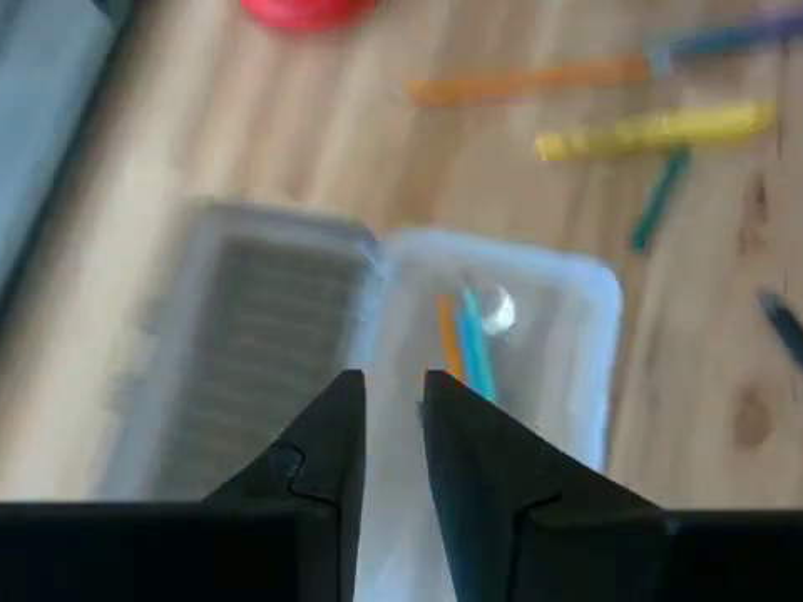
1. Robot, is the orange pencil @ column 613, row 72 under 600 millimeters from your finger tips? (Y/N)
Y
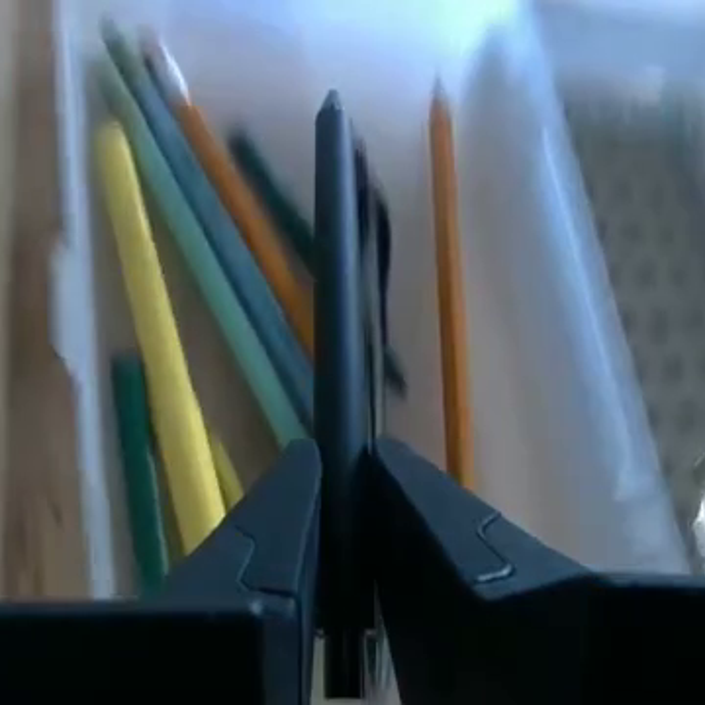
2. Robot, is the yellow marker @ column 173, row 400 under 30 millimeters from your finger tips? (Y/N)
N
